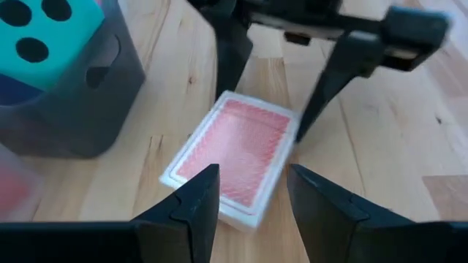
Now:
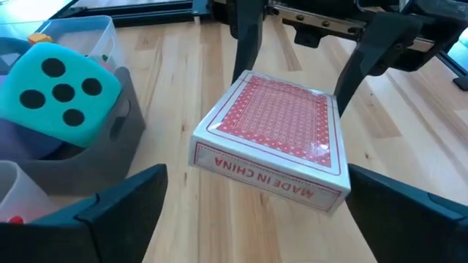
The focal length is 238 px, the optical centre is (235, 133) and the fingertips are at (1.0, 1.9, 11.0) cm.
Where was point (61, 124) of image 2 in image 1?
[14, 57]
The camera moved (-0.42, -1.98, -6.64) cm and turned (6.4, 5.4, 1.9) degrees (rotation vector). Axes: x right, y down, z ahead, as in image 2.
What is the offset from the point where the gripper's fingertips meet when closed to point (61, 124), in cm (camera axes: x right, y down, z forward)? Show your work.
Same point in image 1: (14, 57)
Lens distortion: small
With the camera's turn undone = (14, 57) rotated by (-6.4, -5.4, -1.9) degrees = (-27, 88)
Shift in x = -27 - 61 = -88 px
Pixels from centre = -27 - 235 = -262 px
Depth = (focal length * move right - pixels from centre * move ahead) / shift = (238 * (-0.42) - (-262) * (-6.64)) / (-88) = (-99.96 - 1739.68) / (-88) = -1839.64 / (-88) = 20.9 cm
Right of the camera ~ -15.5 cm
Down from the camera ~ -0.8 cm
From the fingertips = (right, down, depth) - fingertips = (-15.5, -0.8, 20.9) - (1.0, 1.9, 11.0) = (-16.5, -2.7, 9.9) cm
Is that point where the fingertips would close? no
